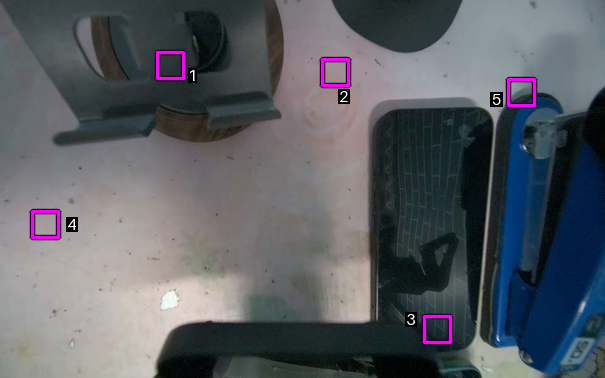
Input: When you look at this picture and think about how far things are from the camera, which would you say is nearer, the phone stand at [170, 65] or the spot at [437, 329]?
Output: The phone stand at [170, 65]
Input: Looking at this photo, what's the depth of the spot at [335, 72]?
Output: 12.2cm
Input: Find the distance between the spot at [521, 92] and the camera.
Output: 13.5cm
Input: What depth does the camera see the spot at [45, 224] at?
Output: 11.6cm
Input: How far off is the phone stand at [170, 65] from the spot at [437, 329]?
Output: 19.4cm
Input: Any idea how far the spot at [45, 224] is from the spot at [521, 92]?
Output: 29.2cm
